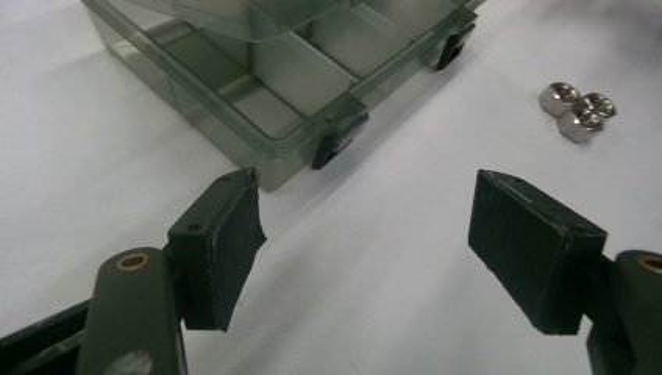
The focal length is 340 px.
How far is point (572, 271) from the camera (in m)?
0.065
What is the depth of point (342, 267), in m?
0.146
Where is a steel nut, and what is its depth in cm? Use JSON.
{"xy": [580, 121], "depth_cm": 20.8}
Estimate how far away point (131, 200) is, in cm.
14.2
